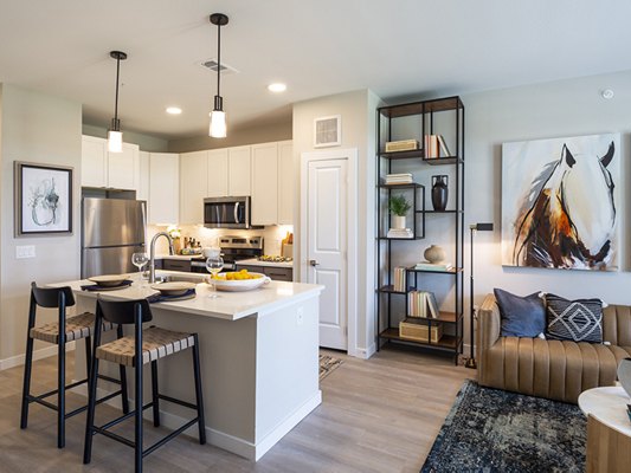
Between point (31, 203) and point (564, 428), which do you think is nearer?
point (564, 428)

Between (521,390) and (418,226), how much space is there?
1.86m

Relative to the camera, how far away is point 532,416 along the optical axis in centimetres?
275

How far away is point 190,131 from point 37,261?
2.75 m

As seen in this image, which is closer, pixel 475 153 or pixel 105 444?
pixel 105 444

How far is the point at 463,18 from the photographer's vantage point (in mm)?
2646

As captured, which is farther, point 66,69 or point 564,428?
point 66,69

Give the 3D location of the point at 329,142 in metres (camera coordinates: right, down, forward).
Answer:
(0.15, -0.98, 4.18)

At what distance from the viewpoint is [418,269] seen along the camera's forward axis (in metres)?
4.03

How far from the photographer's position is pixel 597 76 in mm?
3652

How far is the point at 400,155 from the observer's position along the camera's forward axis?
4162mm

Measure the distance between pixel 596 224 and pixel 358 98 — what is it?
96.7 inches

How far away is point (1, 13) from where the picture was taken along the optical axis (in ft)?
8.28

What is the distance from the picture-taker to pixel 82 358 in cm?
306

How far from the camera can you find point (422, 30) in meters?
2.80

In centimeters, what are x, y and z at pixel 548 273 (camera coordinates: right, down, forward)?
(220, 35, 383)

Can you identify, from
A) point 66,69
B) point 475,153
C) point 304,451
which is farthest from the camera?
point 475,153

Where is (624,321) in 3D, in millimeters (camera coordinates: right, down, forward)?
(2491, 682, 3290)

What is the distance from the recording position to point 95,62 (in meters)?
3.30

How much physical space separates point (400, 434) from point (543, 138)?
299 centimetres

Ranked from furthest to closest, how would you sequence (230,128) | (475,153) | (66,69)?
1. (230,128)
2. (475,153)
3. (66,69)

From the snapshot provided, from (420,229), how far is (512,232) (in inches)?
34.6

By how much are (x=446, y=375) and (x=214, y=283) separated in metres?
2.25
